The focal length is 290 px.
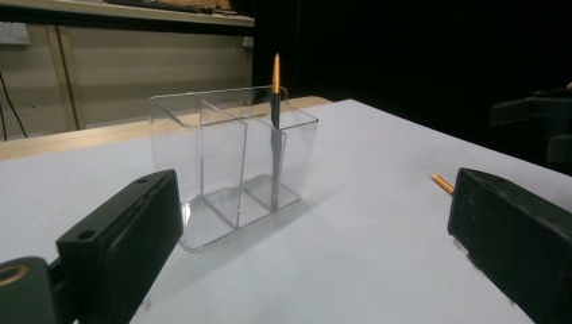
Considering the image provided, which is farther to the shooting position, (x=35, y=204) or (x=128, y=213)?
(x=35, y=204)

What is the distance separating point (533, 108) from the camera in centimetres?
32.6

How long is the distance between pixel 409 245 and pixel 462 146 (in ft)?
1.084

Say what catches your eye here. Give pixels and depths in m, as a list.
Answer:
- holder (230, 155): 0.196 m

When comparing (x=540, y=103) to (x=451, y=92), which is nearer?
(x=540, y=103)

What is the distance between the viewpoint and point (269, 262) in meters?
0.218

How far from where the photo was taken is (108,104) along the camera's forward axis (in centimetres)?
138.2

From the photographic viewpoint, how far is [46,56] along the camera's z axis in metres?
1.125

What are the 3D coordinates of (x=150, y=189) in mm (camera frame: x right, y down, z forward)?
(-33, 7, 71)

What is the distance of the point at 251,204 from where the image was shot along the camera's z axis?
0.239 m

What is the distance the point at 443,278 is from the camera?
0.228m

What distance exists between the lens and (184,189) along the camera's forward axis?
0.193 meters

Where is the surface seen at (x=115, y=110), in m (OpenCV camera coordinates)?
(-0.832, -0.254, 1.416)

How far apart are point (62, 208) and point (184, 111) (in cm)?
13.0

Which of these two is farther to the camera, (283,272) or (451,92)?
(451,92)

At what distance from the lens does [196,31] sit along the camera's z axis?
1110 millimetres

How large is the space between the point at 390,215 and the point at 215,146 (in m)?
0.197

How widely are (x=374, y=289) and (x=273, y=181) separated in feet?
0.367
